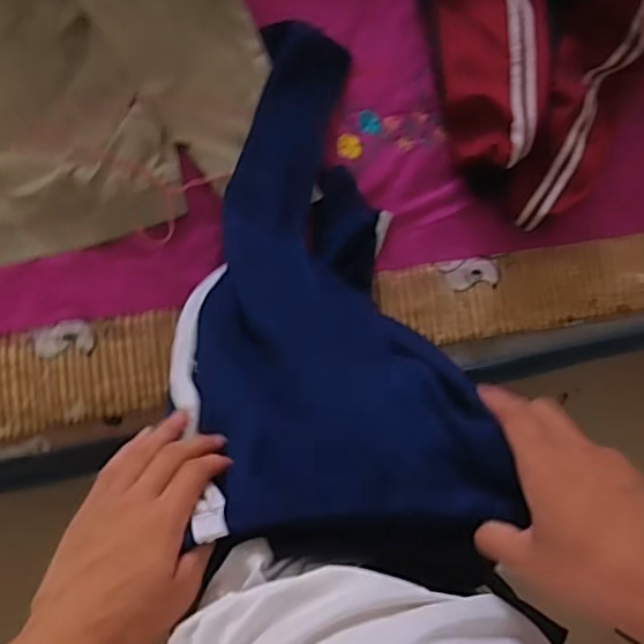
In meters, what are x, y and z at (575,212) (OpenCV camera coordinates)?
(0.386, -0.166, 1.009)

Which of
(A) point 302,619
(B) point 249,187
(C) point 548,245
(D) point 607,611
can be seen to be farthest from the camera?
(C) point 548,245

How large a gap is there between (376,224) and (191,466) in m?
0.603

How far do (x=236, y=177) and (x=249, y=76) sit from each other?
0.161 m

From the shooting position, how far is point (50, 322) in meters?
0.922

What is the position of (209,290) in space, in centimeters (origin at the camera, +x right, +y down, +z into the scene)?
(-12.5, -3.5, 73.6)

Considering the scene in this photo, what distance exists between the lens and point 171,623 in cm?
40.4

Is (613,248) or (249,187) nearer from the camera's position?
(249,187)

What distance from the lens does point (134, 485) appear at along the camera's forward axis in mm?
445

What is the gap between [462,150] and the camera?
0.987 m

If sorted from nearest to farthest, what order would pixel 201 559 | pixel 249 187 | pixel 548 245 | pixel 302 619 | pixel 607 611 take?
pixel 607 611, pixel 302 619, pixel 201 559, pixel 249 187, pixel 548 245

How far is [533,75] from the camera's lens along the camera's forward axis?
961 millimetres

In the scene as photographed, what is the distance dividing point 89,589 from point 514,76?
0.880 metres

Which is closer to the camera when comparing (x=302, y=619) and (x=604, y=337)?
(x=302, y=619)

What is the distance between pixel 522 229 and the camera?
1005 millimetres

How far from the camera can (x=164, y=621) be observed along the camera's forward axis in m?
0.400

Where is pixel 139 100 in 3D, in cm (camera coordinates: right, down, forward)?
(-25.0, -30.2, 90.5)

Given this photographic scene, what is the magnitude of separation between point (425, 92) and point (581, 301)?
1.335 feet

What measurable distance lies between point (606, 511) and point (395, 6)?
2.818 feet

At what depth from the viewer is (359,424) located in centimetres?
49.5

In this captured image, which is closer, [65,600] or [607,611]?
[607,611]

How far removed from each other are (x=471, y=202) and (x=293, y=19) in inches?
14.73

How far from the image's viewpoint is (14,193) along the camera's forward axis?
0.882 m
